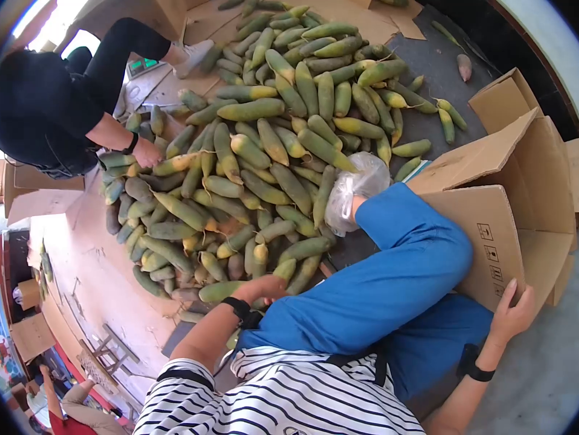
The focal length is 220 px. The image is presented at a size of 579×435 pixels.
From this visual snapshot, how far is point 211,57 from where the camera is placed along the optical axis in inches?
28.61

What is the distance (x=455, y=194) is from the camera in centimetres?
31.2

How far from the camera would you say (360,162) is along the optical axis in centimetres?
66.2

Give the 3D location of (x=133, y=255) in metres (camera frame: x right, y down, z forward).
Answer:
(-0.640, 0.149, 0.740)

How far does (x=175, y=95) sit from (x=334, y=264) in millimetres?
953

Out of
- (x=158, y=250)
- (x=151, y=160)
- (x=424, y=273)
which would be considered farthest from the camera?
(x=158, y=250)

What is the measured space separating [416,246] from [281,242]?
500mm

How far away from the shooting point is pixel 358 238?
2.417 ft

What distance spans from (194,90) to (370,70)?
68.9 centimetres

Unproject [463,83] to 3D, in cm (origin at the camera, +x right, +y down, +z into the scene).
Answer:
(86.0, -68.5, 70.2)

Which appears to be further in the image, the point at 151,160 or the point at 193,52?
the point at 193,52

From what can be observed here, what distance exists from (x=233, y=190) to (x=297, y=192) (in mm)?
198

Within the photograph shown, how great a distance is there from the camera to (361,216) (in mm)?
516

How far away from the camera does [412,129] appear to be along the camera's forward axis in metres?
0.73

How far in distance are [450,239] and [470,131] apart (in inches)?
33.32

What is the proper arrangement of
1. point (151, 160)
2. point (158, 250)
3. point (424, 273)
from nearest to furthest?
point (424, 273), point (151, 160), point (158, 250)

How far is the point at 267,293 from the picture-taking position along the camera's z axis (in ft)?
1.54

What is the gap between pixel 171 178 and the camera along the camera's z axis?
702mm

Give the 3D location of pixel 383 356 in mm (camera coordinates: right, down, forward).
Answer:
(177, 261, 334)

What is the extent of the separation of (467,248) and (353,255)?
0.48m

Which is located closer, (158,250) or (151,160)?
(151,160)

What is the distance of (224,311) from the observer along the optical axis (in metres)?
0.37
